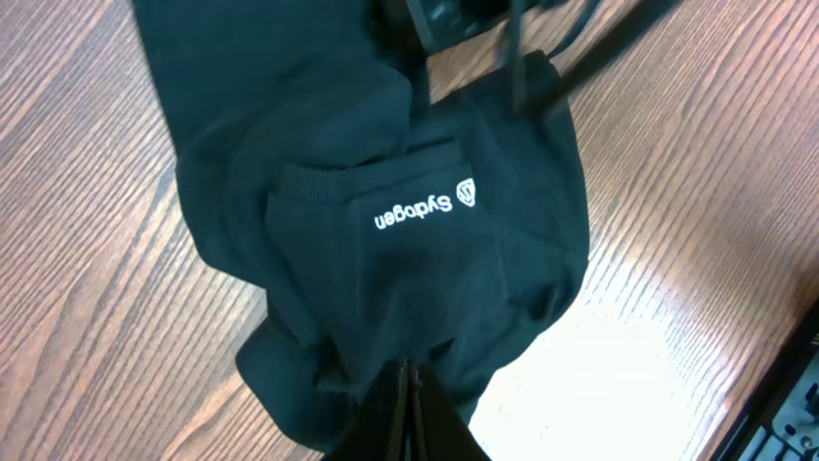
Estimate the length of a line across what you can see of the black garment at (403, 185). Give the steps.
Actual size ≈ 28.4 cm
Endpoints: (194, 236), (575, 144)
Apparent size = √((575 - 194)² + (236 - 144)²) = 392 px
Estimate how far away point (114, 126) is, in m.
0.287
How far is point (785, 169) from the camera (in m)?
0.356
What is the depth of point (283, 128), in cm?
26.5
